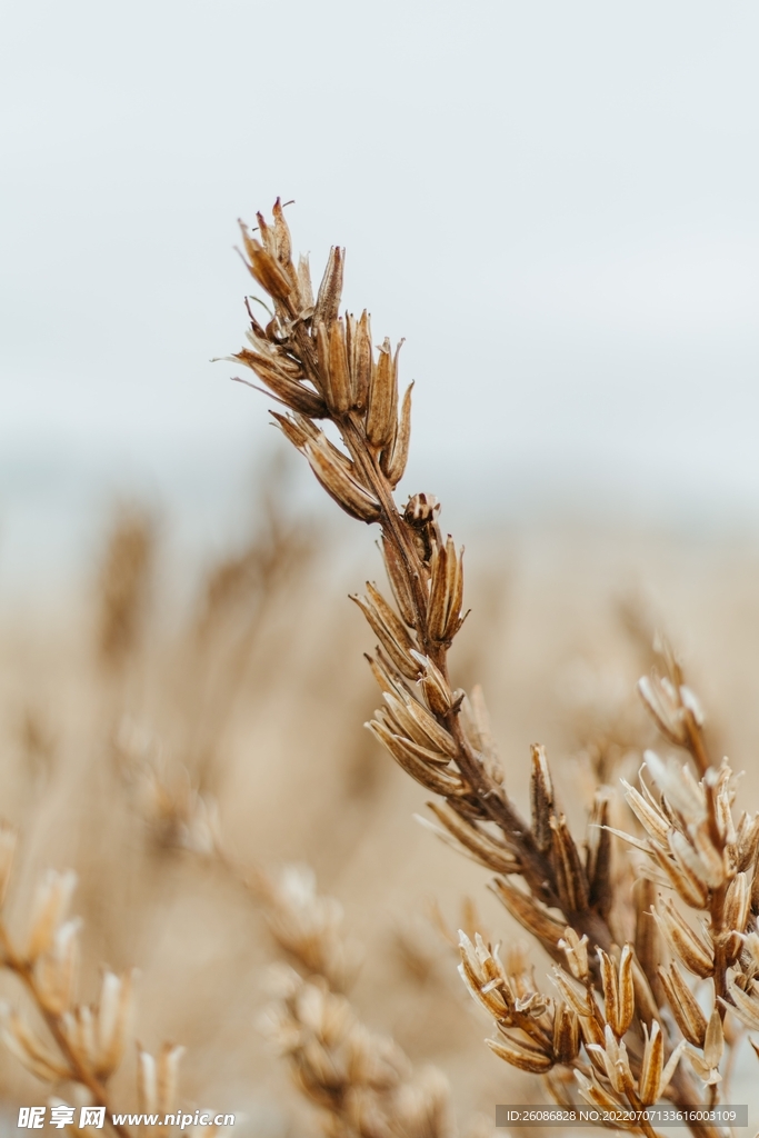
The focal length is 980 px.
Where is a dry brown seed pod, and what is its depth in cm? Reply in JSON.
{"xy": [599, 855], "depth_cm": 16.9}
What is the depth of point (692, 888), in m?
0.14
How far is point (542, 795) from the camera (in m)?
0.16
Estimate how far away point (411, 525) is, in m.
0.16
